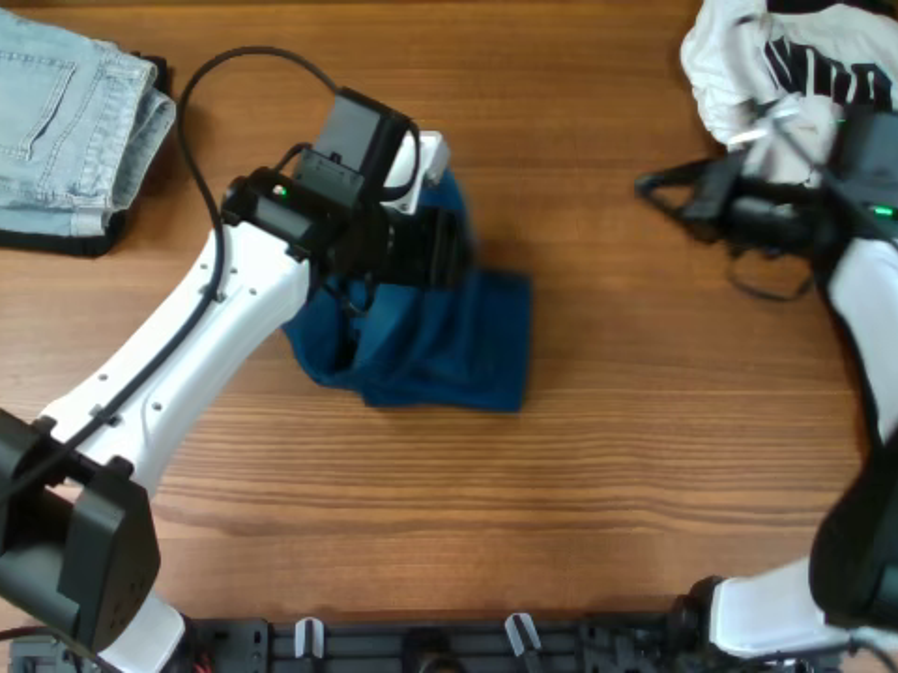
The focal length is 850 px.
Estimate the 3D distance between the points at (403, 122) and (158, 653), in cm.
44.1
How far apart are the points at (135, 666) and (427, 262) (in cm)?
37.9
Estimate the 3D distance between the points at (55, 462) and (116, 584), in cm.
7.3
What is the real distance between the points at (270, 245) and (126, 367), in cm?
11.7
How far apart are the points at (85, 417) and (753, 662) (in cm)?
54.4
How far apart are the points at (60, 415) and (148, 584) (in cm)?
11.8
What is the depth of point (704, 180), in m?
0.746
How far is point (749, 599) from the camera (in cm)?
63.4
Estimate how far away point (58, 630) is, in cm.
45.6
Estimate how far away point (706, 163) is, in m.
0.748
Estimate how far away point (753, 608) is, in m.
0.624
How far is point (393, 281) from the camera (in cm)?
70.4
